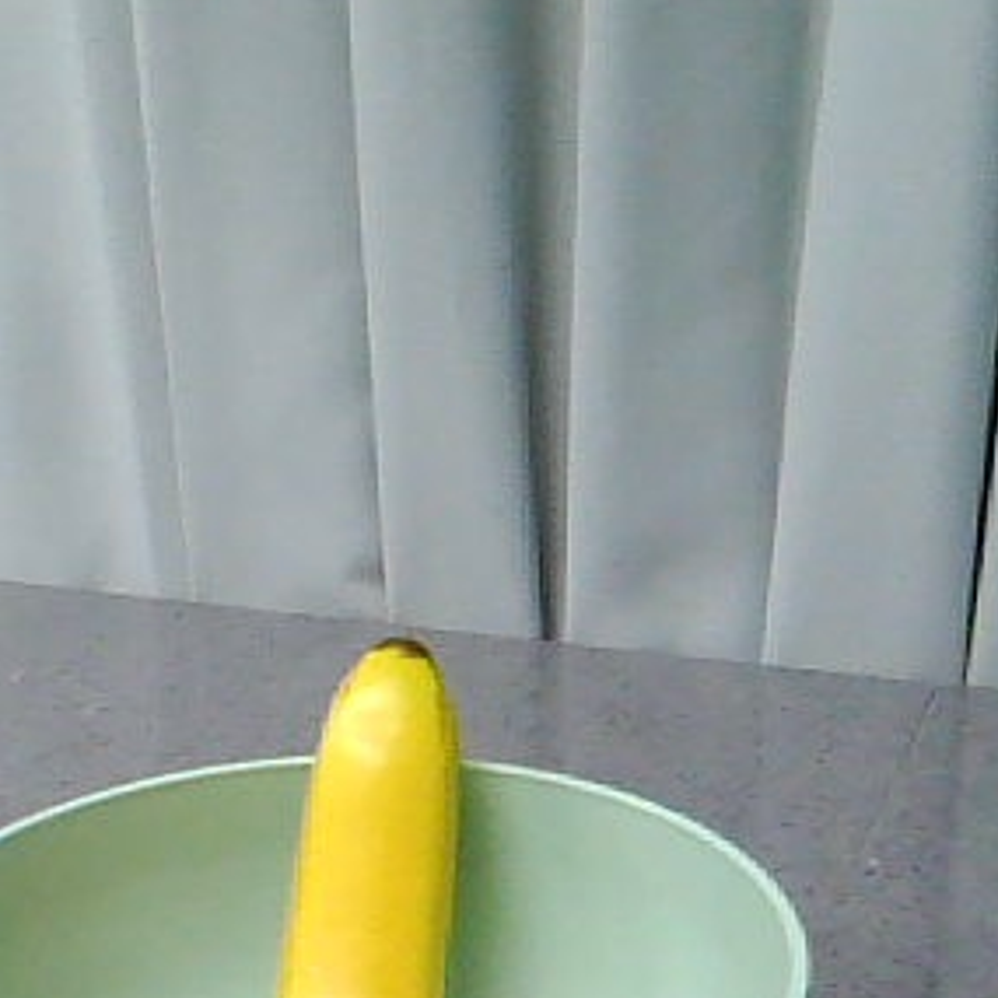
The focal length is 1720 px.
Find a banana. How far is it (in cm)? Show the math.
Position in the image: (376, 859)
Endpoints: (291, 916), (448, 938)
Span in the image = sqrt((448 - 291)^2 + (938 - 916)^2) = 159 px
True span ≈ 3.7 cm
Distance = focal length * true span / span in the image = 1720 * 3.7 / 159 = 40.0 cm
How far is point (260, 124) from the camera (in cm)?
81.3
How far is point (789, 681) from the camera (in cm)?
78.9
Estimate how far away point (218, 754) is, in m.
0.721
